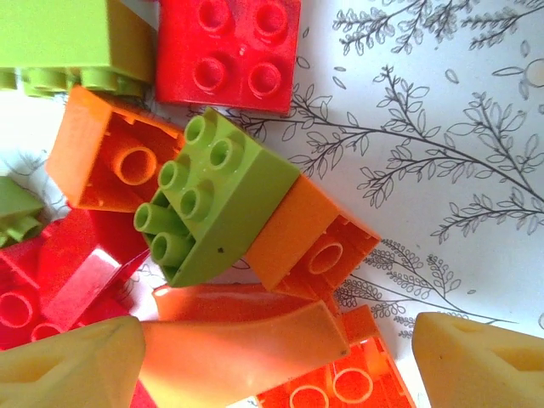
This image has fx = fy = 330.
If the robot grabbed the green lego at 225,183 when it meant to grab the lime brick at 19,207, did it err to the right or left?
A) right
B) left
A
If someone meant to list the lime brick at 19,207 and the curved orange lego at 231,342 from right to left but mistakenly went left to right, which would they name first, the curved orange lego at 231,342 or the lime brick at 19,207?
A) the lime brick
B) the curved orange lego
A
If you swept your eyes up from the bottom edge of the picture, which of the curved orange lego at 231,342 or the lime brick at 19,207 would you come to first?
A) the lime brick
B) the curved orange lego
B
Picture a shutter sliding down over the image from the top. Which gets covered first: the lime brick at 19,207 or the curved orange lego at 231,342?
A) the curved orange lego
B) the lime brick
B
